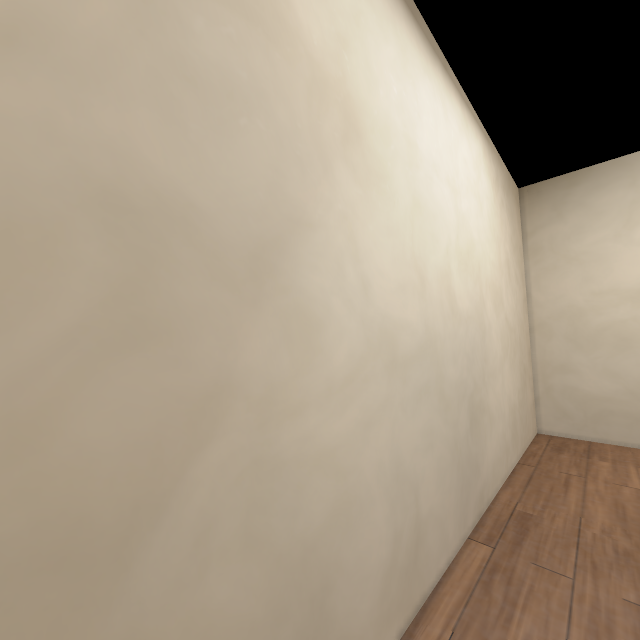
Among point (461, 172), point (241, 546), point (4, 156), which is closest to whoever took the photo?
point (4, 156)

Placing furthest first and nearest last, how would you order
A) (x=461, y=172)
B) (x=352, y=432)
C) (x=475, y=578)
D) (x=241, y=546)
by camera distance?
1. (x=461, y=172)
2. (x=475, y=578)
3. (x=352, y=432)
4. (x=241, y=546)

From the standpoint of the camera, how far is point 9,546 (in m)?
0.370

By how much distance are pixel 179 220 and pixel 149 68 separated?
0.265 m

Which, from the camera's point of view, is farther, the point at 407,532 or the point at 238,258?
the point at 407,532

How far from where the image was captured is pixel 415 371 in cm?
119.8

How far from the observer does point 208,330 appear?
0.577 meters

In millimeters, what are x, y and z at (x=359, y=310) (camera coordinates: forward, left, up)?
(947, -124, 30)

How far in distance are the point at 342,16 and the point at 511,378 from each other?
2513mm

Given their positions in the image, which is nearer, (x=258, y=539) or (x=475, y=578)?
(x=258, y=539)

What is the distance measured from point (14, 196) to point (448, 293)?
5.055 ft

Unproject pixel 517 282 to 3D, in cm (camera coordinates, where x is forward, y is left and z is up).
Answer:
(288.6, -188.7, 35.8)

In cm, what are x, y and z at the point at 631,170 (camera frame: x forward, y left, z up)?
(270.5, -278.8, 133.8)

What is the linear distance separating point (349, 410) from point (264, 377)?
1.067 feet

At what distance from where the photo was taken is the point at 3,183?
38.8 cm

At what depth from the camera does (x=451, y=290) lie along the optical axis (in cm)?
155.9

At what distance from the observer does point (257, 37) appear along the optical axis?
28.27 inches

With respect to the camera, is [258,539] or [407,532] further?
[407,532]

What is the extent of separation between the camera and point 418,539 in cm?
112.1

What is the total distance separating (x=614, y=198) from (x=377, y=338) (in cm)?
328.4

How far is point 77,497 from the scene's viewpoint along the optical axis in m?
0.420

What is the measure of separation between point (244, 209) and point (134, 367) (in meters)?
0.384

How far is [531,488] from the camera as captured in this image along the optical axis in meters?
1.957
